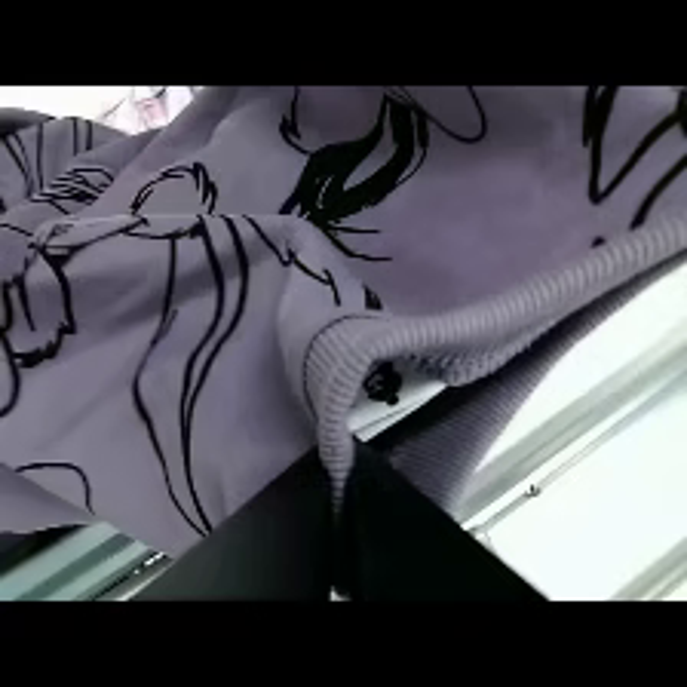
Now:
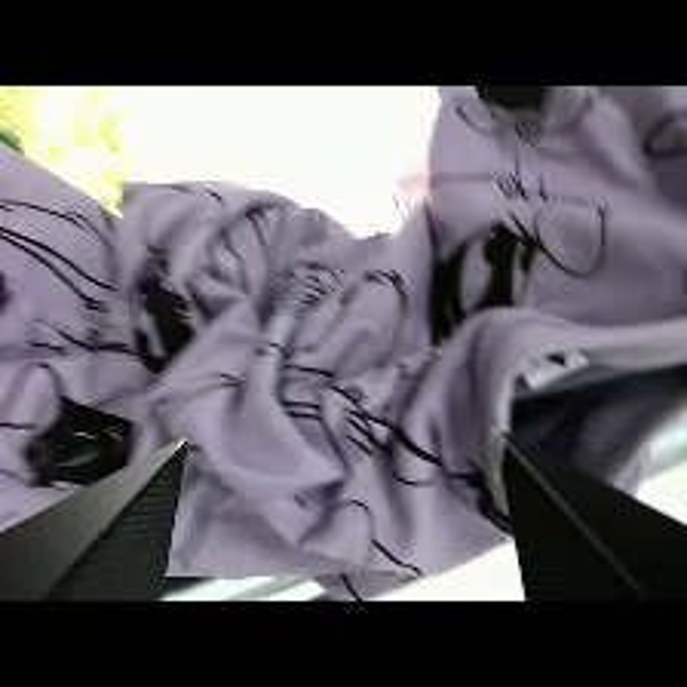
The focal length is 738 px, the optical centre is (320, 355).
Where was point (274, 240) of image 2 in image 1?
[22, 156]
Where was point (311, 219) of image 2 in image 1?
[59, 122]
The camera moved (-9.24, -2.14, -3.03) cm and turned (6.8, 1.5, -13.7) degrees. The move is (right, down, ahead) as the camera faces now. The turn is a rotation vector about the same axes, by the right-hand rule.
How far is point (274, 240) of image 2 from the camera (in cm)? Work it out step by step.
Same point in image 1: (22, 156)
Lens distortion: small
Without the rotation = (22, 156) rotated by (-6.8, -1.5, 13.7) degrees = (53, 180)
Shift in x = 53 - 274 = -221 px
Pixels from centre = 53 - 320 = -267 px
Depth = (focal length · move right - pixels from centre · move ahead) / shift = (738 · (-9.24) - (-267) · (-3.03)) / (-221) = (-6819.12 - 809.01) / (-221) = -7628.13 / (-221) = 34.5 cm
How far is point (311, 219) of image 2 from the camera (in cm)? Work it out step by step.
Same point in image 1: (59, 122)
Lens distortion: small
Without the rotation = (59, 122) rotated by (-6.8, -1.5, 13.7) degrees = (98, 158)
Shift in x = 98 - 311 = -213 px
Pixels from centre = 98 - 320 = -222 px
Depth = (focal length · move right - pixels from centre · move ahead) / shift = (738 · (-9.24) - (-222) · (-3.03)) / (-213) = (-6819.12 - 672.66) / (-213) = -7491.78 / (-213) = 35.2 cm
